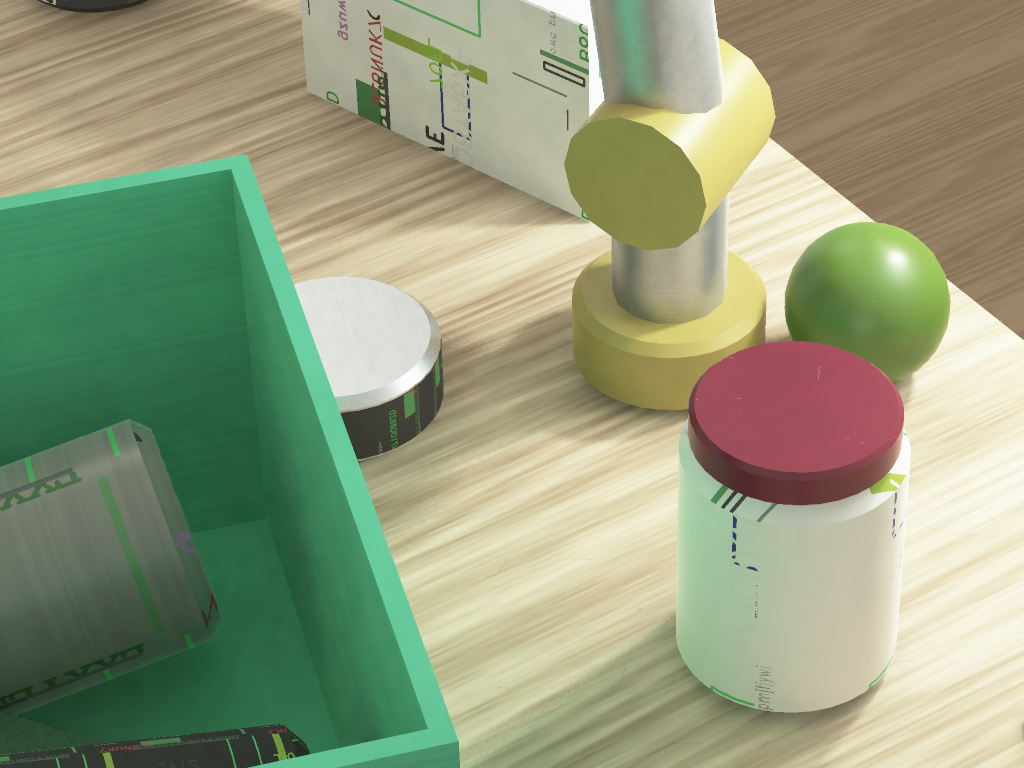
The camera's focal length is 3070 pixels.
distance camera the ball at 870,296
Roughly is fine.
1207 millimeters.

Is the separation between the jar at 791,526 and the camera under 600 millimeters? (Y/N)
N.

Depth check: which is nearer the camera, the spot at 8,186 or the spot at 201,366?
The spot at 201,366.

From where this photo was taken, how far away is the spot at 758,146? Roughly is fine.
1209 millimeters.

what is distance of the spot at 161,481 to the camera
Roughly is fine.
1056 millimeters.

Give an estimate of the distance between the ball at 870,296 and the jar at 791,526. Roughly is fine.
186 millimeters.

So how far away from us is the spot at 131,628 in this picture? Roughly is fine.
1056 millimeters.

Range to the spot at 250,484? Roughly is fine.
1182 millimeters.

